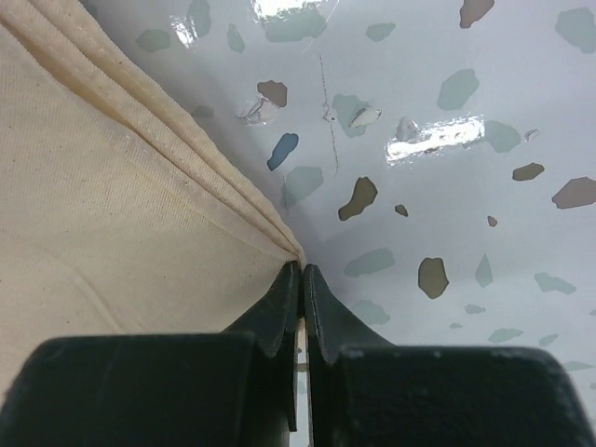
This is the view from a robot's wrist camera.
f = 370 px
i need the depth for the sheet @ (113, 224)
A: 21.5 centimetres
B: 13.2 centimetres

B

Depth of the surface at (485, 181) from the viewer?
A: 20.6 centimetres
B: 13.2 centimetres

B

If I'm looking through this camera, how far away is the surface at (212, 154)?
A: 39.6 centimetres
B: 7.2 centimetres
C: 22.5 centimetres
D: 12.7 centimetres

D

Find the distance between the surface at (311, 133) and the sheet @ (113, 224).
A: 16.2 centimetres
B: 7.9 centimetres

B

How far back from the lens is the surface at (114, 79)?
A: 7.1 centimetres
B: 11.4 centimetres

B

